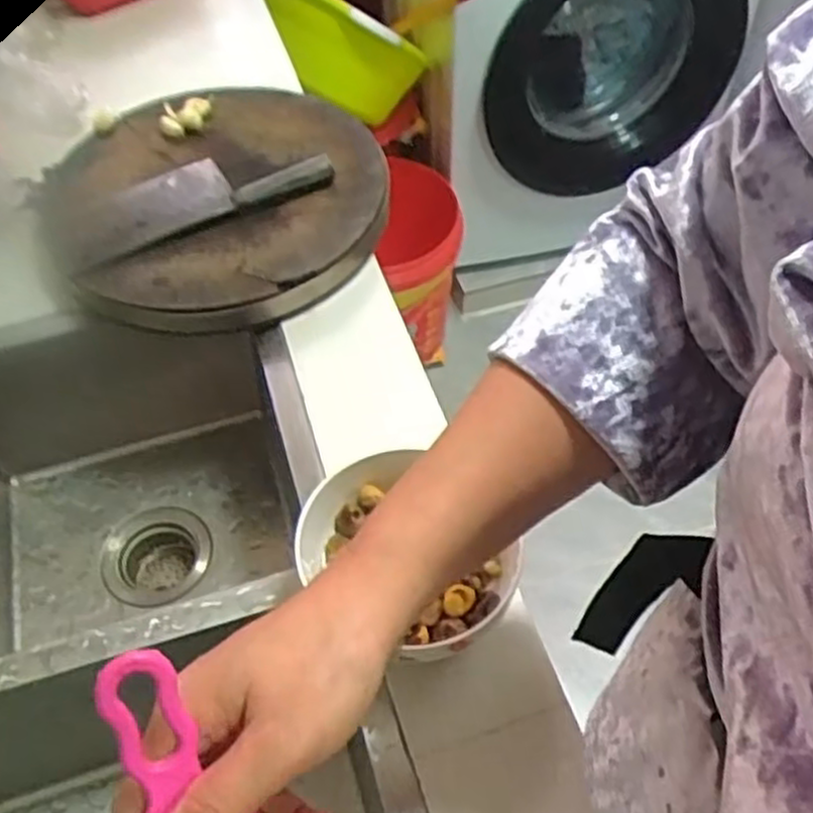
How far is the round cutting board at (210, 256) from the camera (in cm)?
77.2
